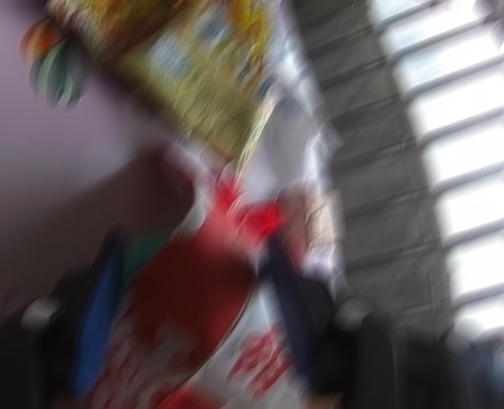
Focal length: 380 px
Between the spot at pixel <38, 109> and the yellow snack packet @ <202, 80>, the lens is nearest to the spot at pixel <38, 109>.
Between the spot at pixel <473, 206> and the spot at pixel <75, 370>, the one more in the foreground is the spot at pixel <75, 370>.
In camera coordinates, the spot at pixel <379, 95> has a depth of 1128 millimeters.
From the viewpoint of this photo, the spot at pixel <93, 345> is 80 millimeters away.
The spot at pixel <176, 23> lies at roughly 200 millimeters from the camera.
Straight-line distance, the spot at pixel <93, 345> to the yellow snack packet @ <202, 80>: 168 millimeters.
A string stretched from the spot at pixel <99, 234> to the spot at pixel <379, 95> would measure 1131 millimeters.
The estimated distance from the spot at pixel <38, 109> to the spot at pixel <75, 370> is 122 millimeters.
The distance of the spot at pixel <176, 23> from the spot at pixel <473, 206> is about 979 millimeters.
